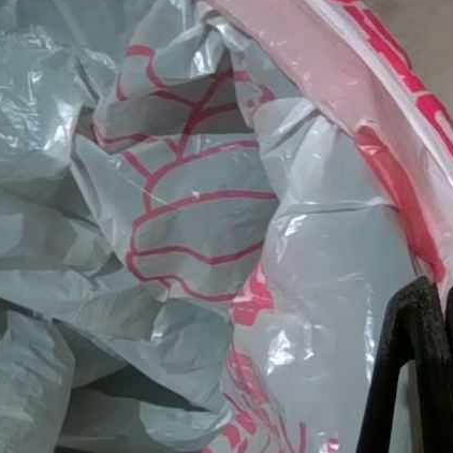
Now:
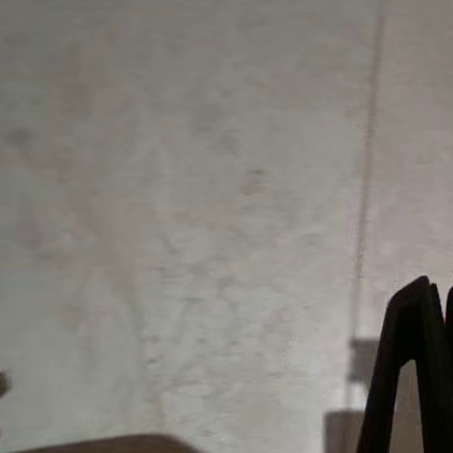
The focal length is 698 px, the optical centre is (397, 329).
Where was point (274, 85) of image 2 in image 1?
out of view
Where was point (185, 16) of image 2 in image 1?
out of view
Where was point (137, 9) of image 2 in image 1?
out of view
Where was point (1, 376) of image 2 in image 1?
hidden
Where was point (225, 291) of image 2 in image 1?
out of view
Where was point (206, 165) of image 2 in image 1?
out of view
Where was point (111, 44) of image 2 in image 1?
out of view
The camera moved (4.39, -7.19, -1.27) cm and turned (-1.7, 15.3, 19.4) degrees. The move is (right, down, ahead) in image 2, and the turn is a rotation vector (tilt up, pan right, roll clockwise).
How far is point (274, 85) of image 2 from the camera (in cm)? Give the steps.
Same point in image 1: out of view, so can't triangulate
Estimated depth ≈ 44.8 cm
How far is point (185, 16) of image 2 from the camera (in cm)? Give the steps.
Same point in image 1: out of view, so can't triangulate
Estimated depth ≈ 45.9 cm
